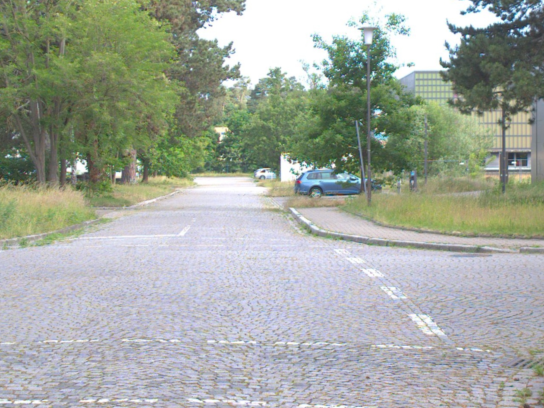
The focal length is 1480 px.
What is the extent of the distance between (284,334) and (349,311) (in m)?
2.04

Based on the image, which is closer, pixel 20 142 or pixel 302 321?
pixel 302 321

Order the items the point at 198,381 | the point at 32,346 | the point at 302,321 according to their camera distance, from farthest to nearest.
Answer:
the point at 302,321 → the point at 32,346 → the point at 198,381

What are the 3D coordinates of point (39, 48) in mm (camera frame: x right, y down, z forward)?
(-9391, -6224, 59705)

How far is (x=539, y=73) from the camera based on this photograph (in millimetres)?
41665

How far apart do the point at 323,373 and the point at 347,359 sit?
27.9 inches

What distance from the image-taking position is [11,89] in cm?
6366

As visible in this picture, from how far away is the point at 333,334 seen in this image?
1324cm

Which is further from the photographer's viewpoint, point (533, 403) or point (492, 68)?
point (492, 68)

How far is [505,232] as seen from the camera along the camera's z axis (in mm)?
30666

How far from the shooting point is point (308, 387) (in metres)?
10.4

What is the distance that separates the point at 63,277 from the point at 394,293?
5043 millimetres

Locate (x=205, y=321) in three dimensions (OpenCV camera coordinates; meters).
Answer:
(-0.63, 1.11, 14.06)

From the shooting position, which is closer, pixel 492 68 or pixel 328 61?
pixel 492 68

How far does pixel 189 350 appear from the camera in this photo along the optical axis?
11967 millimetres

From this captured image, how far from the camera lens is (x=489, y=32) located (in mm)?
45908

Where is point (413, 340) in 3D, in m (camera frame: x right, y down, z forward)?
(1.25, 1.20, 13.11)

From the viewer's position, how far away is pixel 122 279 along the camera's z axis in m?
18.9

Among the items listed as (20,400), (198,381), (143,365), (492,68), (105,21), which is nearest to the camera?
(20,400)

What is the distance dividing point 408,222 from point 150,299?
1863 centimetres

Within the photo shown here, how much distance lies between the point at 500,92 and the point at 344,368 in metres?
31.8

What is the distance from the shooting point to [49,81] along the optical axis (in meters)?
56.8

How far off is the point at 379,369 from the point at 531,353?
190 cm
